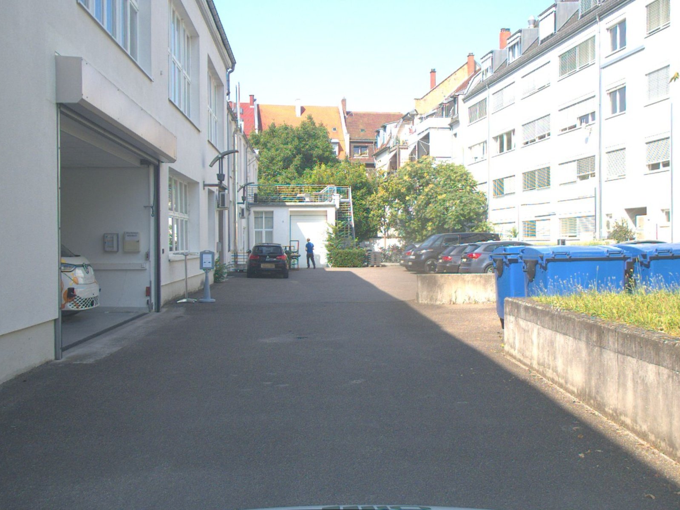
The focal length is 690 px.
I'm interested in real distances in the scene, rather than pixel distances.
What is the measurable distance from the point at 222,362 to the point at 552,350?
4.27 meters

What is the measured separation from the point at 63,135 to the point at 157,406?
5124 millimetres

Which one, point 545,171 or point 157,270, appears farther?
point 545,171

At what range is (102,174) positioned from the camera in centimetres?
1500

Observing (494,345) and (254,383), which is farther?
(494,345)

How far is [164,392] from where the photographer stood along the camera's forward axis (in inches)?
286

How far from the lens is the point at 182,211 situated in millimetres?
20759

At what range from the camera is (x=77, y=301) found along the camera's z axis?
12.7m

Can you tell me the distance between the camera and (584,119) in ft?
121

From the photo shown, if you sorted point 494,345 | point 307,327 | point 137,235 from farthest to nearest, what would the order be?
point 137,235, point 307,327, point 494,345

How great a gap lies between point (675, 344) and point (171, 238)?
1296 centimetres

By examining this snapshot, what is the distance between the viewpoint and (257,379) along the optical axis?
7919 mm

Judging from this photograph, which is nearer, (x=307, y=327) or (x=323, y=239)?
(x=307, y=327)

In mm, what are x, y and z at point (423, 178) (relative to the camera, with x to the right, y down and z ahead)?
(6231, -5416, 51129)

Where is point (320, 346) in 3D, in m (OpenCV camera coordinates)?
(-0.30, 1.33, 10.56)

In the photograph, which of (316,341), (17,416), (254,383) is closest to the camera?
(17,416)

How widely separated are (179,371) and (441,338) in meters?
4.32

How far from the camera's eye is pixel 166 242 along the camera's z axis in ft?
51.5

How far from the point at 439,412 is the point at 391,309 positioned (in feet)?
29.3

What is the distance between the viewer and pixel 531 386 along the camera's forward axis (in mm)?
7197

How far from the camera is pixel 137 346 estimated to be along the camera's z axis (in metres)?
10.8

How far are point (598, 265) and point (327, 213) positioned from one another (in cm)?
3676

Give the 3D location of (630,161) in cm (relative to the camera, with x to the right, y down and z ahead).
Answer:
(1422, -436, 3363)
